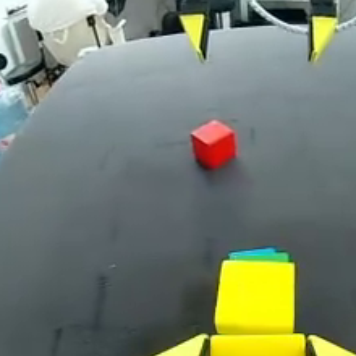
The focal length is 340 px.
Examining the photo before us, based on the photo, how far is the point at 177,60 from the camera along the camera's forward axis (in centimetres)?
55.9

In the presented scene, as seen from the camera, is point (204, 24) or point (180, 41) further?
point (180, 41)

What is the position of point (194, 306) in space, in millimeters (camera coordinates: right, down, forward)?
(9, 87, 221)

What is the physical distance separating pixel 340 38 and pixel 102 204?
1.716ft

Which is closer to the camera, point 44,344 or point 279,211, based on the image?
point 44,344

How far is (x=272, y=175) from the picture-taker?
0.996 ft

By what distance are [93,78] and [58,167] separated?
25.3 cm

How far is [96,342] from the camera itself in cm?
21.4

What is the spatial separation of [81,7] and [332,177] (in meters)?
1.868

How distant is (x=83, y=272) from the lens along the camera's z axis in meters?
0.263

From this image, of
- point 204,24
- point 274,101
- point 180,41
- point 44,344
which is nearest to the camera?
point 44,344

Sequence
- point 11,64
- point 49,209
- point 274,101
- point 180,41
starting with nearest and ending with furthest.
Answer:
point 49,209 → point 274,101 → point 180,41 → point 11,64

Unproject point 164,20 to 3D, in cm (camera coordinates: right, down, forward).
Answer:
(-14.4, -110.6, 223.1)

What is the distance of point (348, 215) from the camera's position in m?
0.251

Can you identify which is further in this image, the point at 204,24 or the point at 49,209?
the point at 49,209

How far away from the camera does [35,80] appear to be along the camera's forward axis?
2.230 metres

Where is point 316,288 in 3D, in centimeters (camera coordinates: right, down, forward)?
(9.3, 7.6, 21.0)

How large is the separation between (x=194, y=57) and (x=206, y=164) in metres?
0.299

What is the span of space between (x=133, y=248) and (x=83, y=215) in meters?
0.071

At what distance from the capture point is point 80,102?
50.8 cm

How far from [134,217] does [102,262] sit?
2.02 inches

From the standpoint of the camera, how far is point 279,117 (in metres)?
0.375

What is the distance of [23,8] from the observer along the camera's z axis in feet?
7.698
